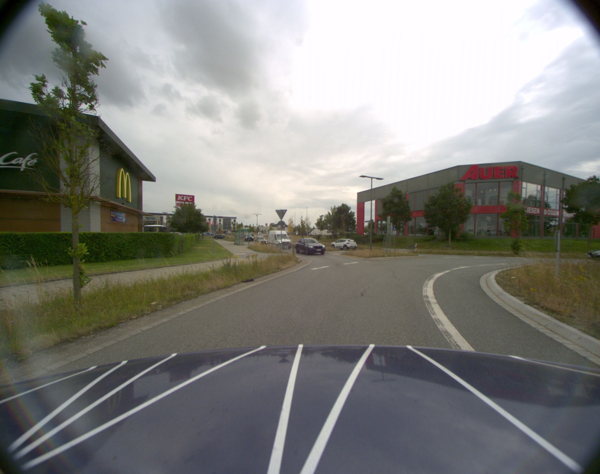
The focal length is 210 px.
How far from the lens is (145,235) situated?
13152mm

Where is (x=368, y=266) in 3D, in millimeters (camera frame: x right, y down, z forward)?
(3834, 1559, 12025)

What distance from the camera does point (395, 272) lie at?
32.3 ft

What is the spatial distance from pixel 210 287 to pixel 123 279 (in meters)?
4.15

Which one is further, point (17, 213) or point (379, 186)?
point (379, 186)

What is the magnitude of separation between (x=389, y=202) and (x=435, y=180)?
8.79m

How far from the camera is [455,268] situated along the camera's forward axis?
1089 centimetres

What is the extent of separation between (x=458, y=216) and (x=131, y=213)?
1481 inches

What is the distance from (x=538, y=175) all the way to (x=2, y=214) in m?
57.6

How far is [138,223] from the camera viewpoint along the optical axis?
84.6 feet

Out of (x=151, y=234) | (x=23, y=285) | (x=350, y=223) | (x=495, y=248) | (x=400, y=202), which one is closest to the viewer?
(x=23, y=285)

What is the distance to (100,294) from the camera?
17.3 ft

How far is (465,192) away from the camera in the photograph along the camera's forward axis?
102ft

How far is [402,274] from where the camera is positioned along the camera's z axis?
920cm

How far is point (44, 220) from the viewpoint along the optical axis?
14.3 metres

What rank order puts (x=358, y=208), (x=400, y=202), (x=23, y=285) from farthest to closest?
(x=358, y=208) → (x=400, y=202) → (x=23, y=285)

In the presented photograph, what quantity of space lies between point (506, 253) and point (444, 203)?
8.08 meters

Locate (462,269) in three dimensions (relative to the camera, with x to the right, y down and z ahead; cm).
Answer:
(809, 151, 1058)

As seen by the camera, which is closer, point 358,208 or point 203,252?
point 203,252

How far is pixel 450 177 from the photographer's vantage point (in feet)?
106

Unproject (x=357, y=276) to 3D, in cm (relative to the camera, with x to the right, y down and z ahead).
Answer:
(234, 155, 874)

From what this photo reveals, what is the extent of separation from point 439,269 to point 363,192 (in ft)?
141
